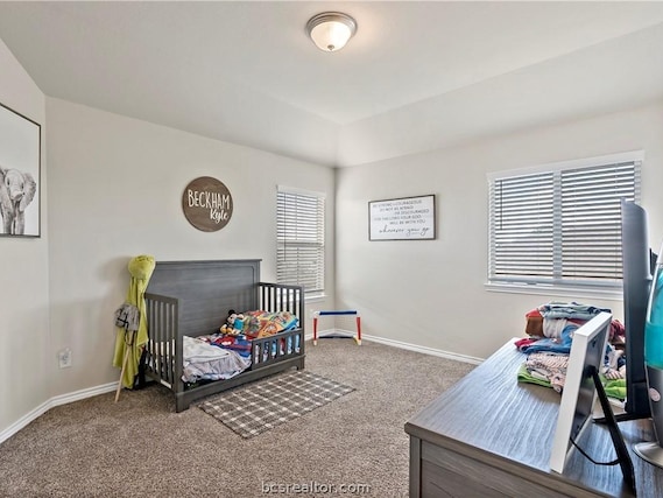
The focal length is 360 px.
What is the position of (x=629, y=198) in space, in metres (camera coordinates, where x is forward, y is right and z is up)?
(2.98, 2.39, 0.40)

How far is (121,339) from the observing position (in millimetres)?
2919

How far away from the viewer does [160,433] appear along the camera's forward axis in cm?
225

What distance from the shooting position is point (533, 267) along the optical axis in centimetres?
347

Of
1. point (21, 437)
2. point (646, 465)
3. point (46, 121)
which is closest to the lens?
point (646, 465)

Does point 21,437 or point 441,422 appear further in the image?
point 21,437

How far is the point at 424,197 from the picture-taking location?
4087 mm

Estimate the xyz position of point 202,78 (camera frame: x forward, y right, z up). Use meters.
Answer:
(2.82, -1.04, 1.37)

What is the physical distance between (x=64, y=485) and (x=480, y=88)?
3.89 meters

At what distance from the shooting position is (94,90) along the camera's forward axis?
264cm

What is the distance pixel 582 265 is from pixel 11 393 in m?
4.44

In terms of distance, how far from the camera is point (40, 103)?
2505mm

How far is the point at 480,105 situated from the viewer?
3227mm

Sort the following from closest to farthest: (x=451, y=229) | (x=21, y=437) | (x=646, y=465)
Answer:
(x=646, y=465)
(x=21, y=437)
(x=451, y=229)

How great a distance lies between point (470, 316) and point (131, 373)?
10.6 feet

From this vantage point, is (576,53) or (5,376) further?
(576,53)

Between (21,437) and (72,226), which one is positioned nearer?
(21,437)

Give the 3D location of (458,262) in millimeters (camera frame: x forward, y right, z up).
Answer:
(3868, 1349, -149)

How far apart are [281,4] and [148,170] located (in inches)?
74.5

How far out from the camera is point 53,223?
2.61 metres

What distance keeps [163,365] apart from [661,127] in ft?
13.9

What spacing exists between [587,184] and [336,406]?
9.24 ft

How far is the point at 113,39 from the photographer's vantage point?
2.29 m
